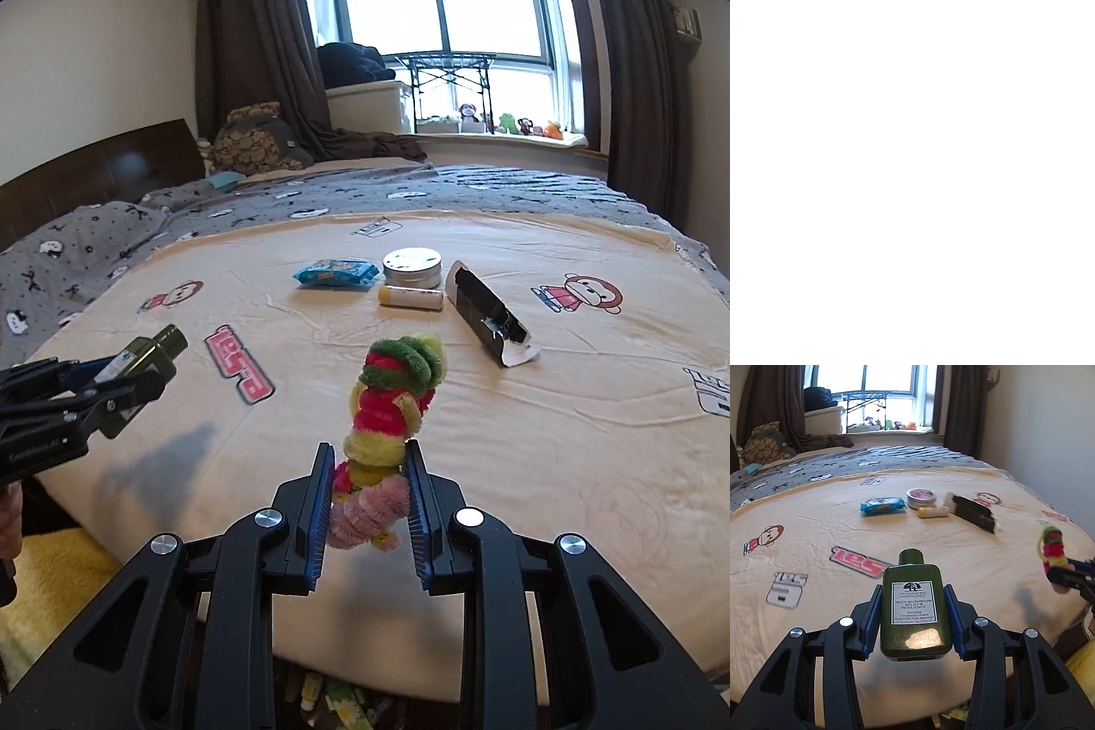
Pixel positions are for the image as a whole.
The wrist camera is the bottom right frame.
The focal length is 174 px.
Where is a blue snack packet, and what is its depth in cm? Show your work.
Pixel: (882, 505)
Endpoints: (860, 507), (904, 502)
Span in the image = √((904 − 860)² + (507 − 502)²) = 44 px
Physical span ≈ 9.5 cm
Depth = focal length × physical span / span in the image = 174 × 9.5 / 44 = 37.6 cm
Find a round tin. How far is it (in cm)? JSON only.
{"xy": [921, 497], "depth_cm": 37.7}
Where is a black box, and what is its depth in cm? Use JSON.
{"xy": [973, 512], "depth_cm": 33.6}
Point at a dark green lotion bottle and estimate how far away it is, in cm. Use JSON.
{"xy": [914, 607], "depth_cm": 9.7}
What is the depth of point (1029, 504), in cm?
47.8
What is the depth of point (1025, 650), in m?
0.056
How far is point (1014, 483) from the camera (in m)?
0.638
